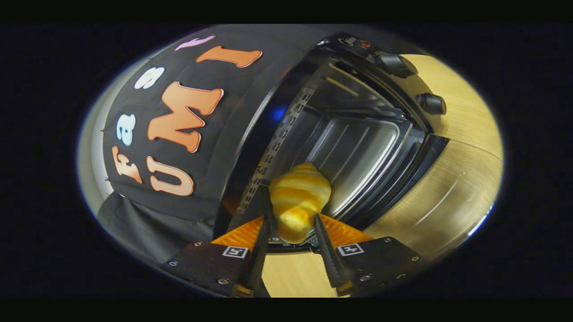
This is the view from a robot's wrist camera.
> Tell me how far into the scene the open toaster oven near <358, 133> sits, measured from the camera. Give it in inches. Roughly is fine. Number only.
7
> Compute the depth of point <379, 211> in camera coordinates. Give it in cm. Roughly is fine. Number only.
16
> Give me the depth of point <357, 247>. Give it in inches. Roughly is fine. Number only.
3
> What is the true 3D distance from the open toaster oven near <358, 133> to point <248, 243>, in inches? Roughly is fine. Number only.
7
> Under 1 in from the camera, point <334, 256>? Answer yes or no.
no
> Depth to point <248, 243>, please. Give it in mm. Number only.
88
